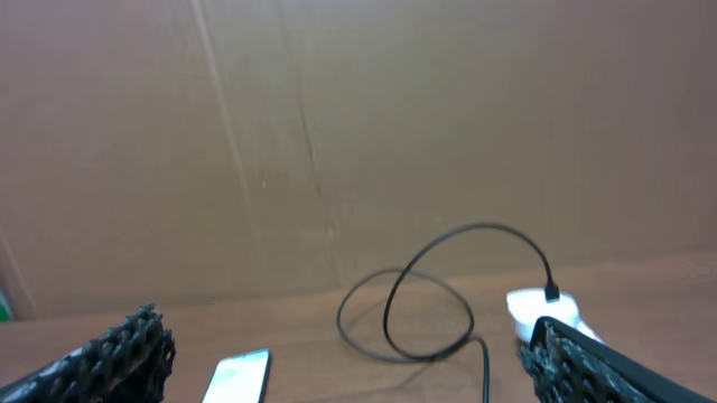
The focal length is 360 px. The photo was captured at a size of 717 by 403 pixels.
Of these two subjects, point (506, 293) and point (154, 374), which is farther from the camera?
point (506, 293)

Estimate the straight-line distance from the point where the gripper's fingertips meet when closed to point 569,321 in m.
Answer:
0.39

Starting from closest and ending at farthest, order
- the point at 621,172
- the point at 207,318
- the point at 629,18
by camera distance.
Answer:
the point at 629,18
the point at 621,172
the point at 207,318

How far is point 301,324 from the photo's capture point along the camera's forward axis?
1.903ft

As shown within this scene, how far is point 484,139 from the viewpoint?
573mm

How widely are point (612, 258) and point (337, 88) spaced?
522mm

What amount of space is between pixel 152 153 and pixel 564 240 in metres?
0.74

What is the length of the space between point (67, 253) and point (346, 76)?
0.72m

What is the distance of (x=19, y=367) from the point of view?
0.63m

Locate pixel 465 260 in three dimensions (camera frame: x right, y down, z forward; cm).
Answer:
(19.1, 10.5, 62.8)

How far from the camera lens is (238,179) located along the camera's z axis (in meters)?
0.66

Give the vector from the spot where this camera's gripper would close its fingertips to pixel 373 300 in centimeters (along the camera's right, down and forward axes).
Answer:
(3.1, 13.3, 51.3)

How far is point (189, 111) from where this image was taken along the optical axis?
0.65 metres

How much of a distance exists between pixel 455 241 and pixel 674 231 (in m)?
0.33

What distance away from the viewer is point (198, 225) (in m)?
0.70

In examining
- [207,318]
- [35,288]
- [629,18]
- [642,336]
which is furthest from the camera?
[35,288]

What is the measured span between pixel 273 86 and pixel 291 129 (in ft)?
0.25

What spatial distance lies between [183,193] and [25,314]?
0.57m

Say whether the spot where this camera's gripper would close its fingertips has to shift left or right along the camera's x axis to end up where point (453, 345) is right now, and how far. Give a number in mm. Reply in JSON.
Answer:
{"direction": "right", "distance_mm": 122}

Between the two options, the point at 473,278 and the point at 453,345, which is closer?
the point at 453,345

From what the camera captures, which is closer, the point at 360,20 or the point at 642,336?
the point at 642,336

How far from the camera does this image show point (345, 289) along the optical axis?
67.2cm

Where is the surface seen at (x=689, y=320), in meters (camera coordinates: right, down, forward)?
(0.385, 0.139, 0.416)

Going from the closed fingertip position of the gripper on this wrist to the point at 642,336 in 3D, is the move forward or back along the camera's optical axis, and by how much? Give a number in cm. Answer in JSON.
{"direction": "forward", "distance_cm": 31.0}

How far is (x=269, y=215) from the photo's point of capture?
67.1 cm

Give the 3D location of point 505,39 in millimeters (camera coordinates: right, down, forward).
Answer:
(221, -235, 531)

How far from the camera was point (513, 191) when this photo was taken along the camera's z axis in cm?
58.5
